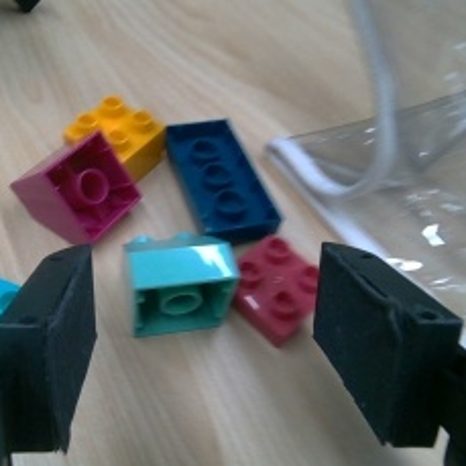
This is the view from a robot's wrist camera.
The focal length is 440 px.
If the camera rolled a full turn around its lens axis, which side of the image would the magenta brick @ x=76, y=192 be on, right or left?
left
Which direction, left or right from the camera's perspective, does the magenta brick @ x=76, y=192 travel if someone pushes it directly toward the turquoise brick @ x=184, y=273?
right
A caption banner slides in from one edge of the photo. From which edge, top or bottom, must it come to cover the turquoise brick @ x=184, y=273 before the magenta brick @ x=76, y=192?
bottom
